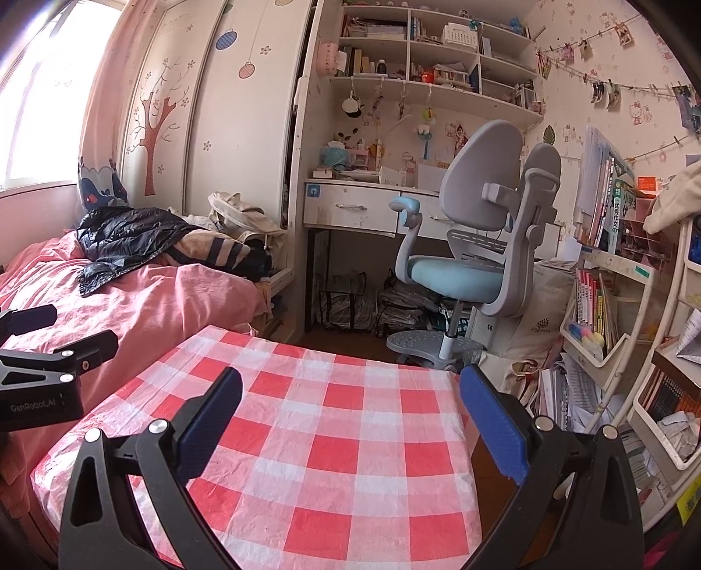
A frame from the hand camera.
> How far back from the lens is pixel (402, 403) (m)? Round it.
0.37 meters
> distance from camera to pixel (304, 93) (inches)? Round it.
35 inches
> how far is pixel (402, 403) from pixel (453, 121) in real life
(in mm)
1655 millimeters
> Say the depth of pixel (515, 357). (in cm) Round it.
79 centimeters
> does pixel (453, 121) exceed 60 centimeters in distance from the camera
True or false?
true
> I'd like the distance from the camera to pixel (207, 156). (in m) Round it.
1.07 meters
